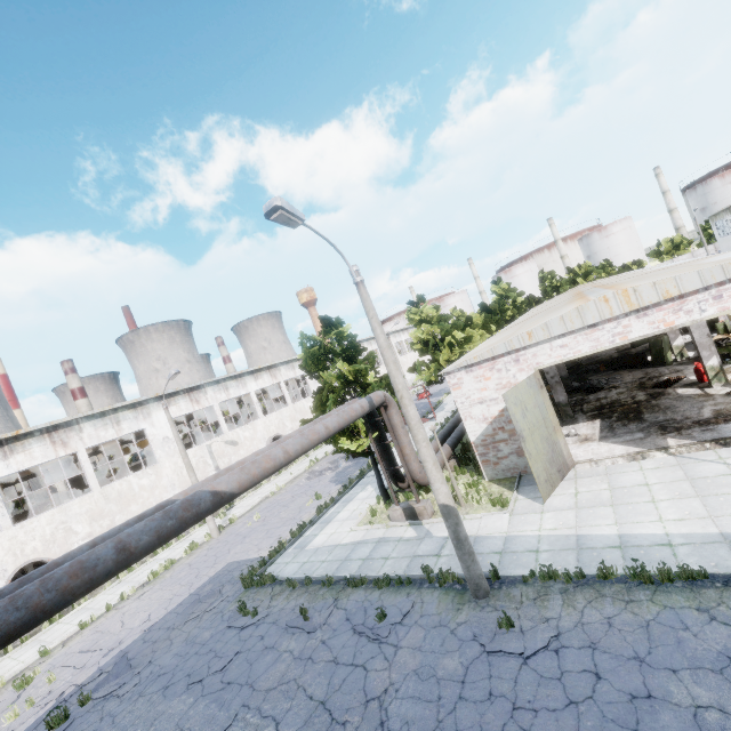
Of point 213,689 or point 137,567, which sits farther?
point 137,567

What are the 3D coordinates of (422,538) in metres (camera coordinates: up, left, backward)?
(-6.20, -2.03, -13.10)

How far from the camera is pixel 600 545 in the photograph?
9.42 meters

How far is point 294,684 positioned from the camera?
28.9 feet

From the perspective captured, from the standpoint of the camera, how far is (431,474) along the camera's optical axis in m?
9.18

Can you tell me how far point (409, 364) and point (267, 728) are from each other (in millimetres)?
57108

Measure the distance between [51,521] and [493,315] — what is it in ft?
142

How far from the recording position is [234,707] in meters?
8.84

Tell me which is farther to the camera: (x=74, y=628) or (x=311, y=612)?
(x=74, y=628)

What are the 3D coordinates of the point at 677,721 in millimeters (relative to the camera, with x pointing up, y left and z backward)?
(-5236, -4597, -5379)

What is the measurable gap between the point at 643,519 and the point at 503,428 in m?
5.67

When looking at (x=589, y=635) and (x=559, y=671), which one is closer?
(x=559, y=671)

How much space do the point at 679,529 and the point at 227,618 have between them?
14.0 m

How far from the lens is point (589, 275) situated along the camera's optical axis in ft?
249

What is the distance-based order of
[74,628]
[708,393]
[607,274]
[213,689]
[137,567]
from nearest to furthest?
[213,689] < [708,393] < [74,628] < [137,567] < [607,274]

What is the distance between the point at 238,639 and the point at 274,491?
54.9ft

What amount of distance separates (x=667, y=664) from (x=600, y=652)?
1.00m

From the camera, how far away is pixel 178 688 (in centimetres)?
1029

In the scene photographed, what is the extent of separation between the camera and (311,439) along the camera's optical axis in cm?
1043

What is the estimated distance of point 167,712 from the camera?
9.55m

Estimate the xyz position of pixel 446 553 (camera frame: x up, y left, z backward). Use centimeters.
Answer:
(-600, -257, -1166)

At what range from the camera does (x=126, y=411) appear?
81.4ft

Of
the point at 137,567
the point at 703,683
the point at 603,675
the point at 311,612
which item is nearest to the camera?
the point at 703,683
